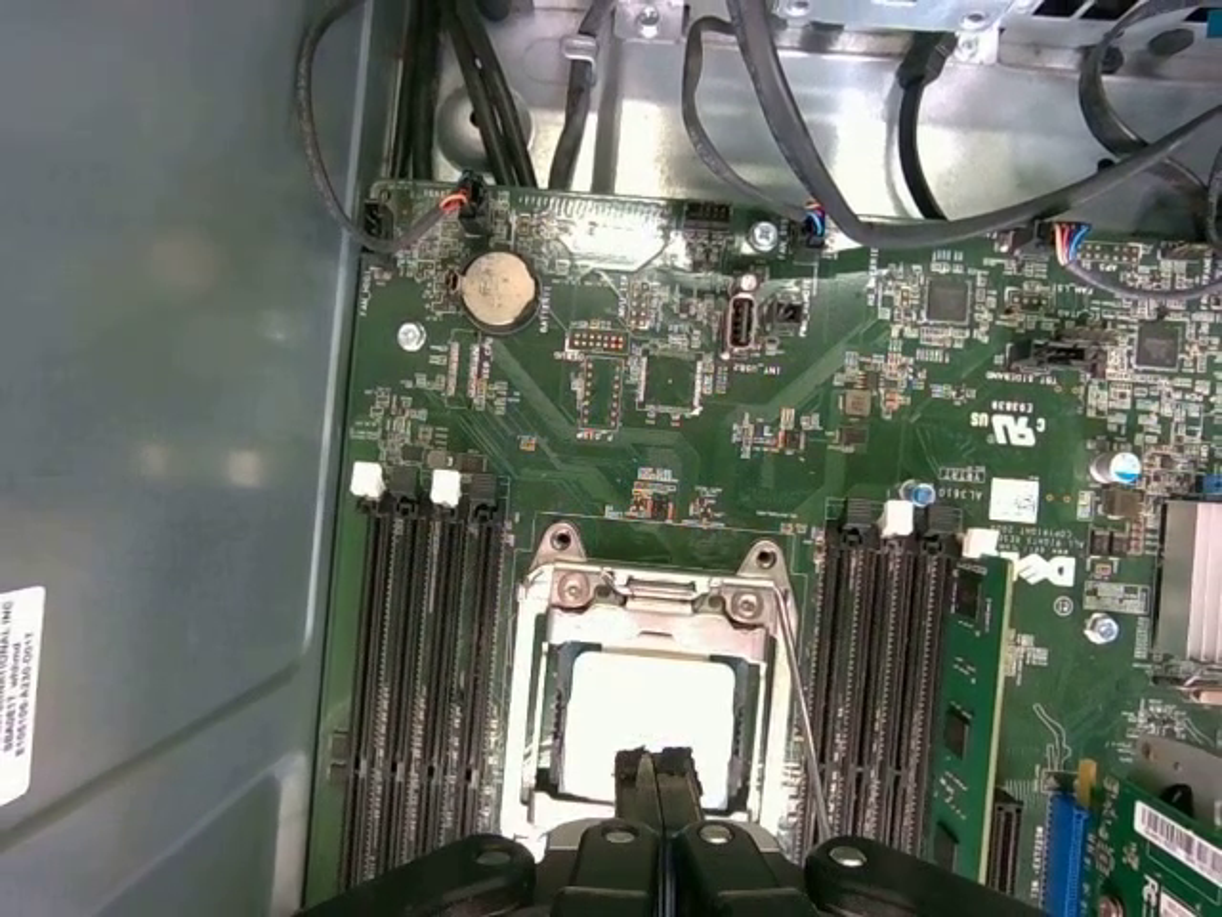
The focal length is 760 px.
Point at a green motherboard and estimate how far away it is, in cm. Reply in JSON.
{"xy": [676, 383], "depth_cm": 20.8}
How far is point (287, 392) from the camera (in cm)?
17.9
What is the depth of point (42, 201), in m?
0.10
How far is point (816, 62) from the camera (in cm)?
22.2
